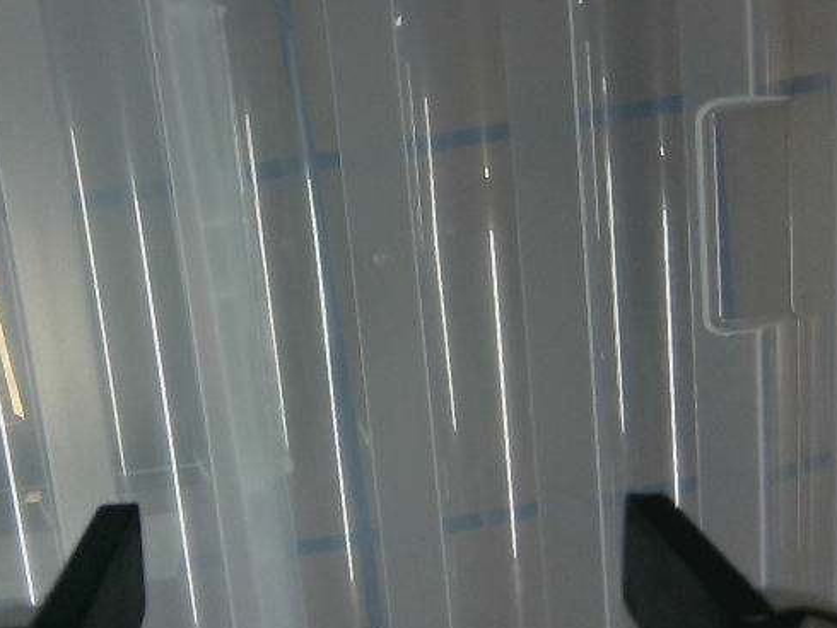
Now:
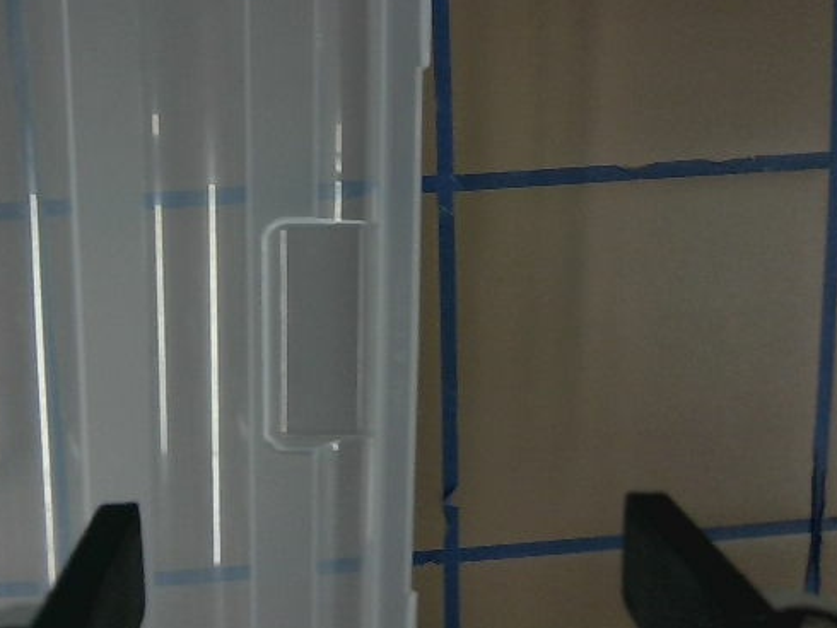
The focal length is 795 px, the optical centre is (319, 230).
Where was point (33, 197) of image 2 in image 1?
[305, 150]
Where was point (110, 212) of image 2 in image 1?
[381, 161]
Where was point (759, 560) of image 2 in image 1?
out of view
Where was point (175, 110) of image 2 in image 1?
[439, 53]
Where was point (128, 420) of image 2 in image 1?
[410, 368]
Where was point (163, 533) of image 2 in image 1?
[449, 478]
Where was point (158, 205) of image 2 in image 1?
[427, 150]
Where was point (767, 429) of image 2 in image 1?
out of view
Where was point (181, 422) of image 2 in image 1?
[461, 365]
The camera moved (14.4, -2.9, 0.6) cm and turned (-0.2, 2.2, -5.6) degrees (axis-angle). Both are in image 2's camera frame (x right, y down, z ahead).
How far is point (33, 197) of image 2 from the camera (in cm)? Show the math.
Match in image 1: (305, 150)
Lens distortion: small
Without the rotation = (305, 150) rotated by (0.2, -2.2, 5.6) degrees = (282, 145)
Parallax in x = 282 - 33 = 249 px
Pixels from centre = 282 - 319 = -37 px
Depth = (focal length · move right - pixels from centre · move ahead) / parallax = (795 · 14.4 - (-37) · 0.6) / 249 = (11448 - (-22.2)) / 249 = 11470.2 / 249 = 46.1 cm
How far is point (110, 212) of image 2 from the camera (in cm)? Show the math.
Match in image 1: (381, 161)
Lens distortion: small
Without the rotation = (381, 161) rotated by (0.2, -2.2, 5.6) degrees = (357, 163)
Parallax in x = 357 - 110 = 247 px
Pixels from centre = 357 - 319 = 38 px
Depth = (focal length · move right - pixels from centre · move ahead) / parallax = (795 · 14.4 - 38 · 0.6) / 247 = (11448 - 22.8) / 247 = 11425.2 / 247 = 46.3 cm
